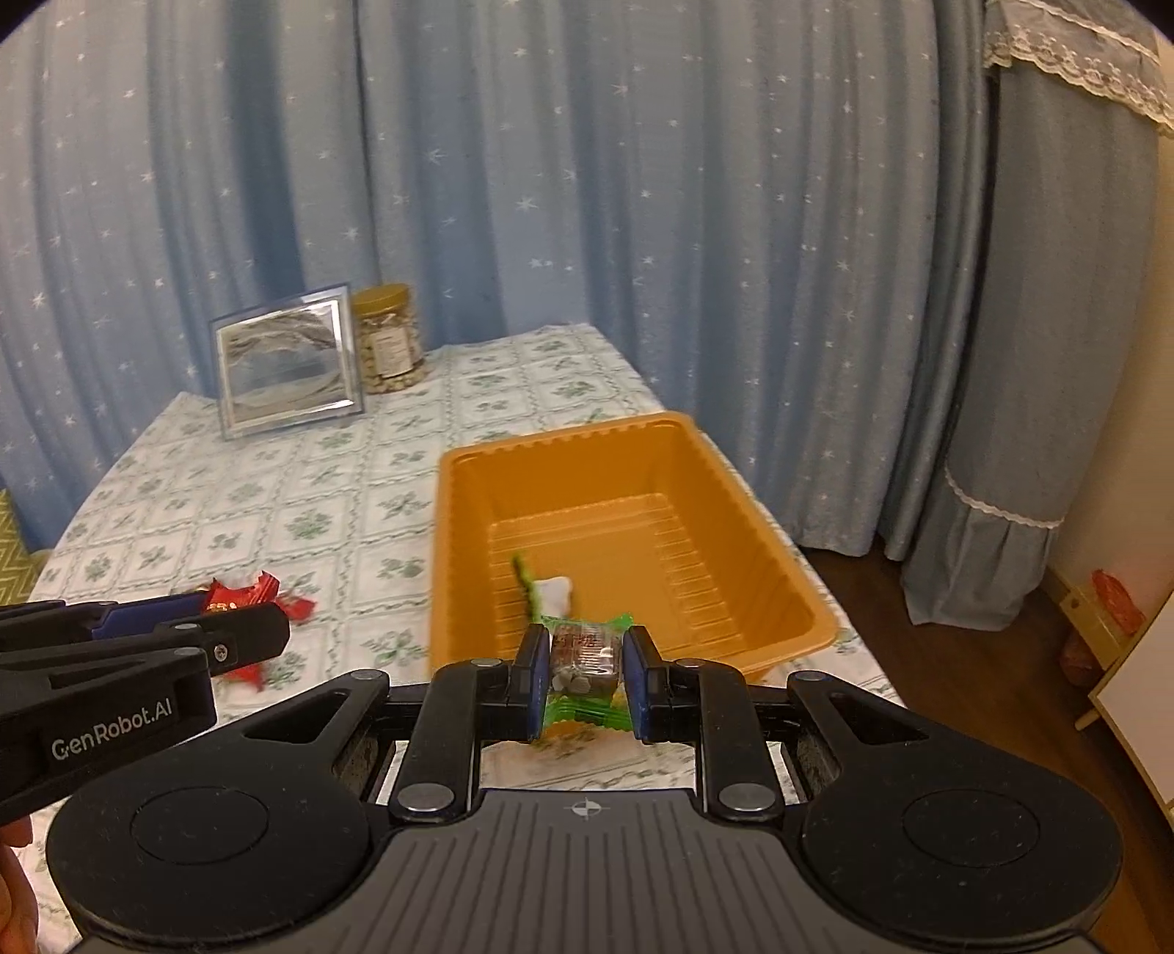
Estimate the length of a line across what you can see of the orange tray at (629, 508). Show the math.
Actual size ≈ 22.3 cm
Edges: (435, 539), (784, 545)
Size in pixels = √((784 − 435)² + (545 − 539)²) = 349 px
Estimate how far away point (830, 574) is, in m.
1.399
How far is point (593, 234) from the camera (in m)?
0.845
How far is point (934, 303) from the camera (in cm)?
100.5
